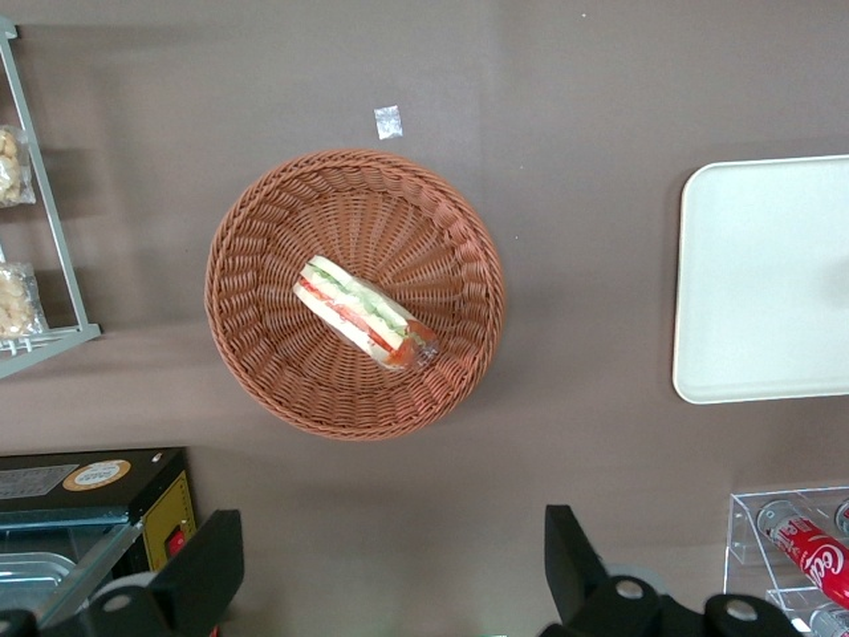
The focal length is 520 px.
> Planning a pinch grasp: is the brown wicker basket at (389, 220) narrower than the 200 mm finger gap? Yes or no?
No.
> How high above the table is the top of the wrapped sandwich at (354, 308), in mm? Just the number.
122
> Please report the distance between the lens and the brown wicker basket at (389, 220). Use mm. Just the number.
534
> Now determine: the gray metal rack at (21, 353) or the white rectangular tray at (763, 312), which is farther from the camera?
white rectangular tray
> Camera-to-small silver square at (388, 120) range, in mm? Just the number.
522
